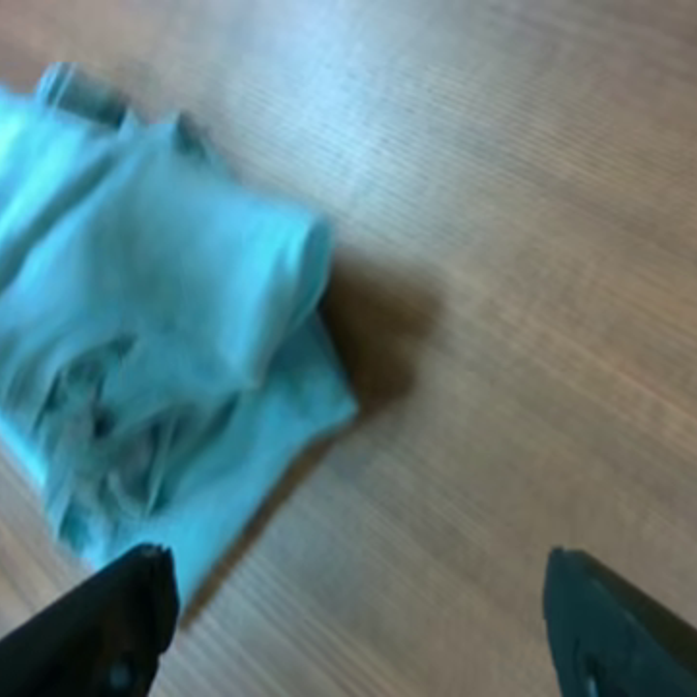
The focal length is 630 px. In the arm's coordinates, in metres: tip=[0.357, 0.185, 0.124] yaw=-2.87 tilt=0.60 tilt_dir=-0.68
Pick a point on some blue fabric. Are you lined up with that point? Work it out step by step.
Blue fabric: pixel (122, 277)
Going straight down, the gripper lands at: (503, 464)
Offset right in the image: about -0.124 m
Offset up in the image: about 0.065 m
Image right, in the arm's axes = (cos(yaw), sin(yaw)) = (cos(-2.87), sin(-2.87)) = (-0.963, -0.268)
Image up, in the arm's axes = (-sin(yaw), cos(yaw)) = (0.268, -0.963)
Move = offset right * image right + offset up * image up = -0.124 * (-0.963, -0.268) + 0.065 * (0.268, -0.963) = (0.137, -0.029) m
New position = tip + move = (0.357, 0.185) + (0.137, -0.029) = (0.494, 0.156) m
Length of the move = sqrt(0.137^2 + (-0.029)^2) = 0.140 m
Lined up (within 0.02 m)? 0.140 >= 0.02, so no
